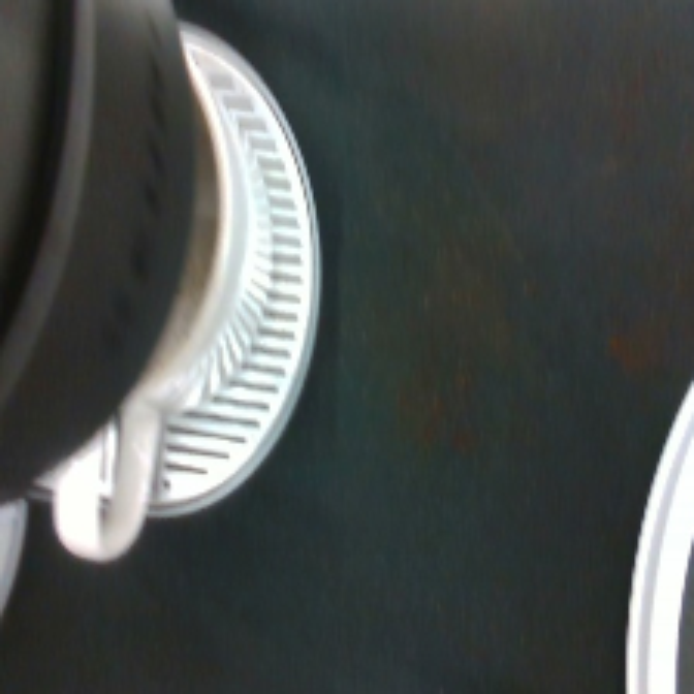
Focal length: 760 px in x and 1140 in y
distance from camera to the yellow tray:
Yellow tray not visible
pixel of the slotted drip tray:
<255, 357>
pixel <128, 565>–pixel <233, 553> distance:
51 mm
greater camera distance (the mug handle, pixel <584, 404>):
Pixel <584, 404>
